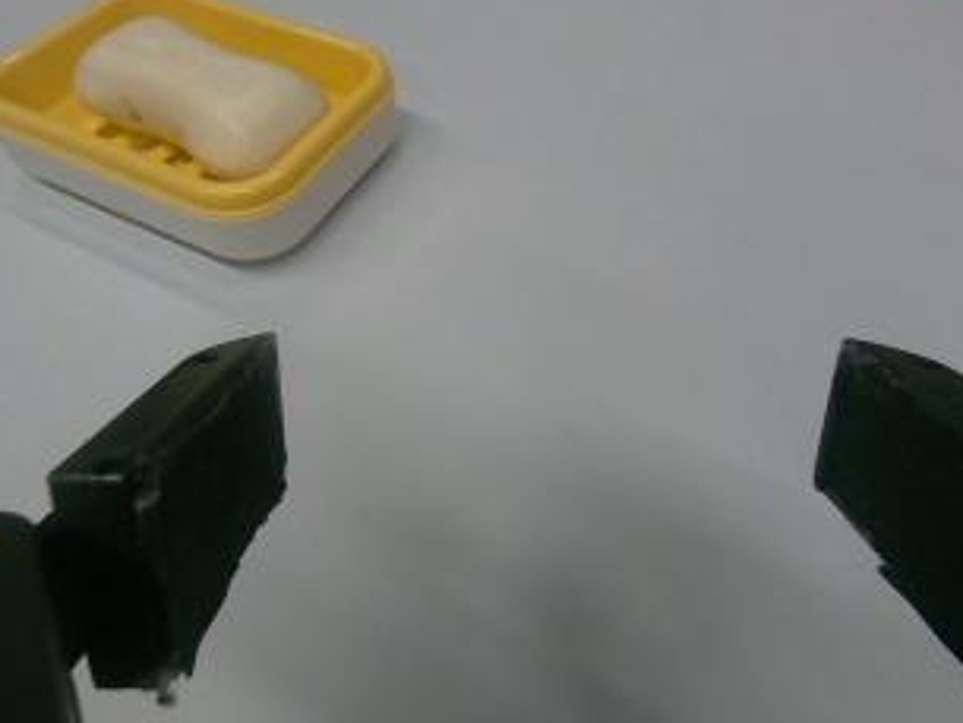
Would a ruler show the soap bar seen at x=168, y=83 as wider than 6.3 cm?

No

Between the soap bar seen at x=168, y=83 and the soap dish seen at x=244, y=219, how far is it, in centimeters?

Roughly 6.2 cm

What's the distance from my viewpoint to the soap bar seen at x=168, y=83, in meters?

Roughly 0.229 m

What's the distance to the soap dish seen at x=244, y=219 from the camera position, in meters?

Roughly 0.210 m

